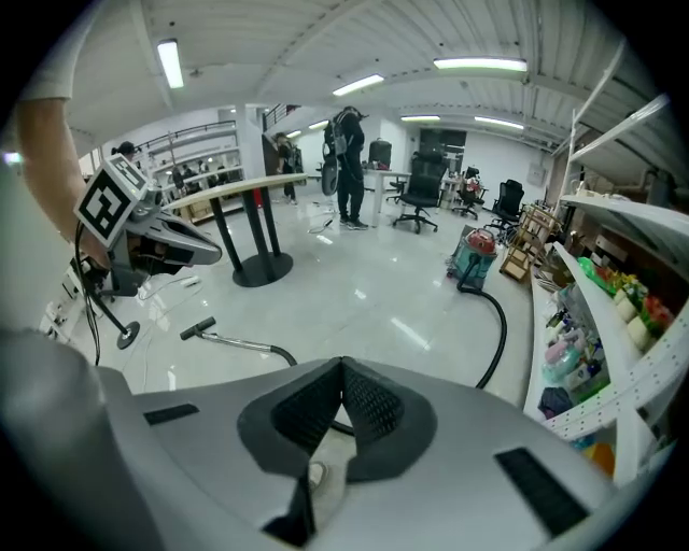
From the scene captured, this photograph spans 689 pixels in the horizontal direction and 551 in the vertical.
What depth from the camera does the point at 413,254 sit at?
5.230 ft

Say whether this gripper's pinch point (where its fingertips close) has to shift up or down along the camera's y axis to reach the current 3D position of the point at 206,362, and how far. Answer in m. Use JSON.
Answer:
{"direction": "down", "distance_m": 0.382}

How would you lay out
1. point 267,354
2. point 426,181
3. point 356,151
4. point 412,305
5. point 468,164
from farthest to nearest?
point 468,164 → point 426,181 → point 356,151 → point 412,305 → point 267,354

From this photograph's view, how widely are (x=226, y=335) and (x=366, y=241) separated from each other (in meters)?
1.56

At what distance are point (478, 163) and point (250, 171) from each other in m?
6.79

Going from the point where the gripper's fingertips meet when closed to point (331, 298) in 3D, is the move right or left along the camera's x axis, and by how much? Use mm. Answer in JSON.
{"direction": "left", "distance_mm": 76}

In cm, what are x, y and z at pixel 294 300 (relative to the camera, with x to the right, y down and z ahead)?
(-32.6, 13.3, 105.5)

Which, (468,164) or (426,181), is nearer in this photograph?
(426,181)

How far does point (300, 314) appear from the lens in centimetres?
96.2

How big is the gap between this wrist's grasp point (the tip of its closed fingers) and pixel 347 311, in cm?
89.6

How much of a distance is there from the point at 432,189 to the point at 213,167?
4.35 metres

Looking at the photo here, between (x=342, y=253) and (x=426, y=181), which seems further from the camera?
(x=426, y=181)

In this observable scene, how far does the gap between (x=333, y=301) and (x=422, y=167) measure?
241.3 cm

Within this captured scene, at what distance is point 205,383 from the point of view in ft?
1.89

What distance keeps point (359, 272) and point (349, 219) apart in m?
1.11

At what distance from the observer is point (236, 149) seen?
260.7cm

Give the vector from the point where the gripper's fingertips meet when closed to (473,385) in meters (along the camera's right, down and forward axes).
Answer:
(0.654, 0.472, 0.494)

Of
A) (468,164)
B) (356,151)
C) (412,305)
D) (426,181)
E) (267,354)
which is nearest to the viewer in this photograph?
(267,354)

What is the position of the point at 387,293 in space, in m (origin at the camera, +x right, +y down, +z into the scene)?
(0.308, 0.089, 1.131)

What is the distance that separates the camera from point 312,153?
17.066 feet

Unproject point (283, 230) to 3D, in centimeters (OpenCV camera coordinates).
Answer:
(-80.0, -66.9, 206.0)

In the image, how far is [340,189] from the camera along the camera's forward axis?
1.94 metres

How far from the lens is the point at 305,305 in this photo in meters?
1.03

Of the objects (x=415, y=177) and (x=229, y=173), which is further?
(x=229, y=173)

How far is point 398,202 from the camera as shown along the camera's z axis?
361.9 cm

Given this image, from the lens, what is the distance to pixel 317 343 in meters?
0.81

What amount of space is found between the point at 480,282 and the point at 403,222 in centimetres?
165.4
